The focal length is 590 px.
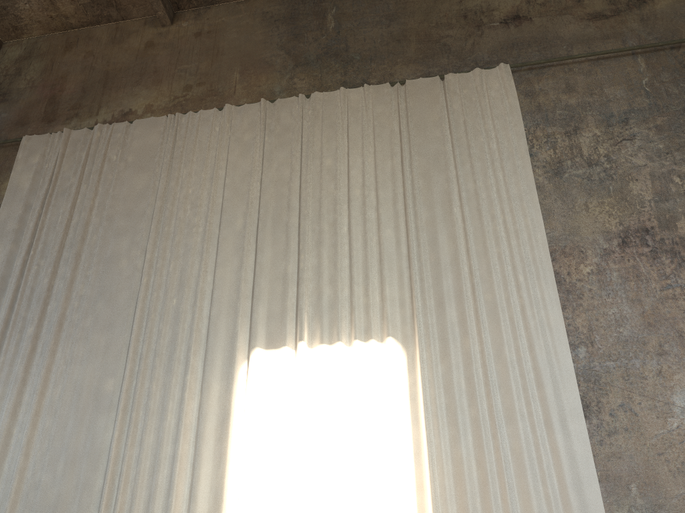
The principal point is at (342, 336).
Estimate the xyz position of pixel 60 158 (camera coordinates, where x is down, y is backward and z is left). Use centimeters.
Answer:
(-273, -905, 434)

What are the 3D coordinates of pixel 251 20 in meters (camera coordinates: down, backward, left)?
(-5.47, -10.19, 1.58)

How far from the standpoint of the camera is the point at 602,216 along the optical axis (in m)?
7.18

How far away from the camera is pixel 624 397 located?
6137mm

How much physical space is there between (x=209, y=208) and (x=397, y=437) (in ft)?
13.7

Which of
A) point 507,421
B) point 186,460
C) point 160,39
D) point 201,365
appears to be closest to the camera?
point 507,421

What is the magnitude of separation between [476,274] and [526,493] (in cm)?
259

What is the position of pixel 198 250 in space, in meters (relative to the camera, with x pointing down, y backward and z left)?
(-1.15, -7.86, 1.93)

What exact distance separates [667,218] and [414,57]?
14.8 feet

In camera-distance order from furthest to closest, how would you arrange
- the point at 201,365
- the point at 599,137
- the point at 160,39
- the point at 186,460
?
the point at 160,39 → the point at 599,137 → the point at 201,365 → the point at 186,460

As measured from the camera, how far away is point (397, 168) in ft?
25.8

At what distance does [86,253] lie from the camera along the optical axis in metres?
8.13

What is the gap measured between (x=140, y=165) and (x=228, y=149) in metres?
1.35

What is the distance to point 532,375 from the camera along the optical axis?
6266mm

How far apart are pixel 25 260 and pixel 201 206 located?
2.59 meters

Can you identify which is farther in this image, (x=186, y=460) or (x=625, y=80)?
(x=625, y=80)

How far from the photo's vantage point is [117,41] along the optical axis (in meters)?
10.6

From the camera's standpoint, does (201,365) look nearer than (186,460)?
No

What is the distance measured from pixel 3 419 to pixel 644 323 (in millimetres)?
7493

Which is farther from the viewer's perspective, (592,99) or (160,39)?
(160,39)

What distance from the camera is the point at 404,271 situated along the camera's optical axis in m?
7.13

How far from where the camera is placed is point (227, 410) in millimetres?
6624

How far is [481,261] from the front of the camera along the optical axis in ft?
23.0
